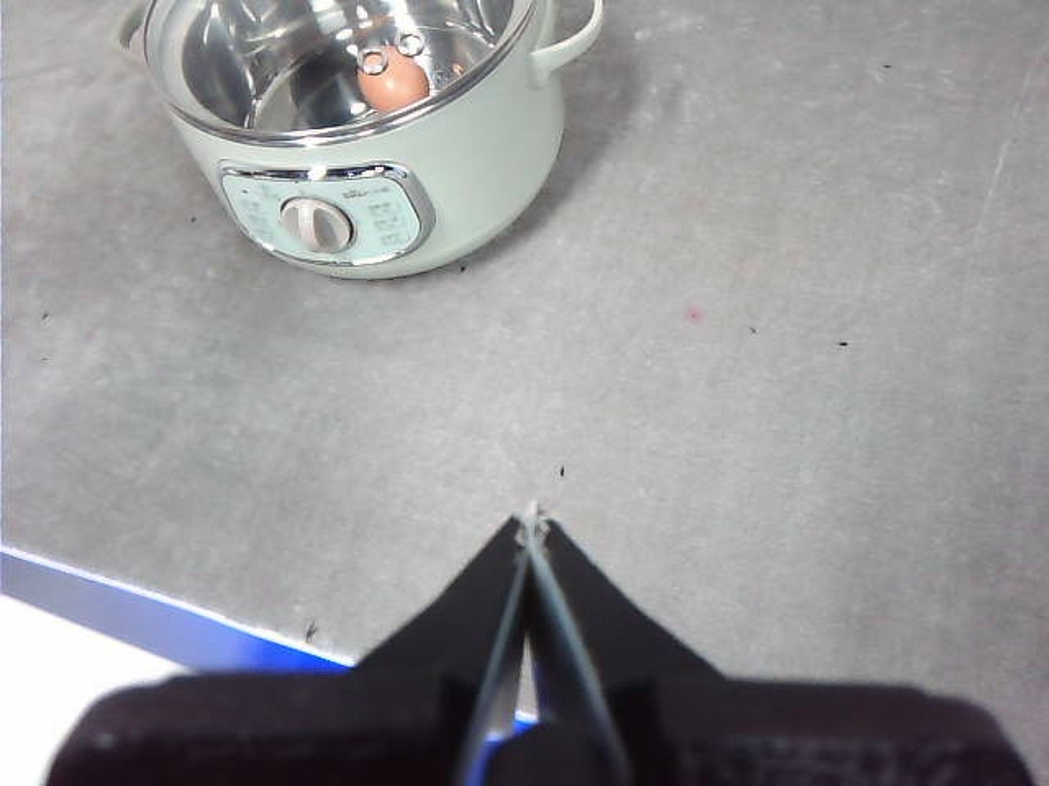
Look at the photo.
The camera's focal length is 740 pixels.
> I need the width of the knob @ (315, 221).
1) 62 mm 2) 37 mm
2)
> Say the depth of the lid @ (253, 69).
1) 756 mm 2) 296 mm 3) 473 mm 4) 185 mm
3)
